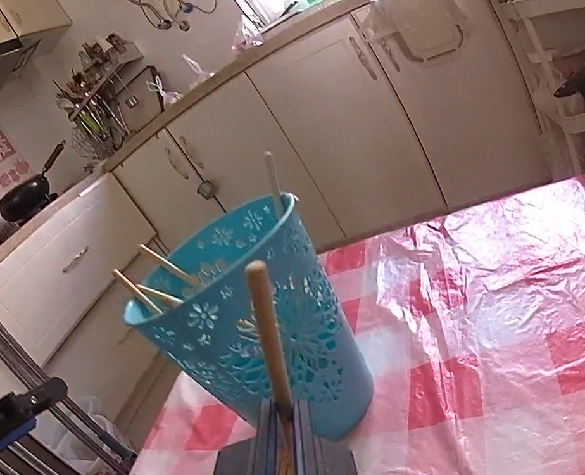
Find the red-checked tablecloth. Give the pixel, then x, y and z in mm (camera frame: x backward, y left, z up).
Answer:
(539, 375), at (-208, -165, -83)

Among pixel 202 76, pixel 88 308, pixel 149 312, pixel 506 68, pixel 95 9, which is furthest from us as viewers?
pixel 95 9

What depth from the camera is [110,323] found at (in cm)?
127.3

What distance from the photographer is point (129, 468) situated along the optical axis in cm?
65.4

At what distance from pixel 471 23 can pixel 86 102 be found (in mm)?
1757

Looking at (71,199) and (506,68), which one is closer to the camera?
(506,68)

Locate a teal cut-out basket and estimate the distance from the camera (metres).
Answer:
(314, 337), 0.230 metres

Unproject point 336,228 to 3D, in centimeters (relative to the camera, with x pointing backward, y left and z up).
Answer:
(-135.7, -15.2, 3.2)

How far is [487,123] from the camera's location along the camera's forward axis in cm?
99.1

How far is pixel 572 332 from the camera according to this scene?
219 mm

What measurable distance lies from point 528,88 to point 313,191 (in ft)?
2.508

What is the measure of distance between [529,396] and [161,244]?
1572 millimetres

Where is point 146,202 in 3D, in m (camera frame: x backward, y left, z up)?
(-1.504, 0.585, 0.159)

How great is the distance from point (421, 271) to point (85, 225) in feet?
4.143

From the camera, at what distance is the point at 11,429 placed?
0.177 metres

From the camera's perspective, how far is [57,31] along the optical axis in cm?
161.8

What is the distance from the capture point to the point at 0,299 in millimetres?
928

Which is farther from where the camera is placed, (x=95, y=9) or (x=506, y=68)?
(x=95, y=9)

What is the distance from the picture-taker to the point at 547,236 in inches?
12.34
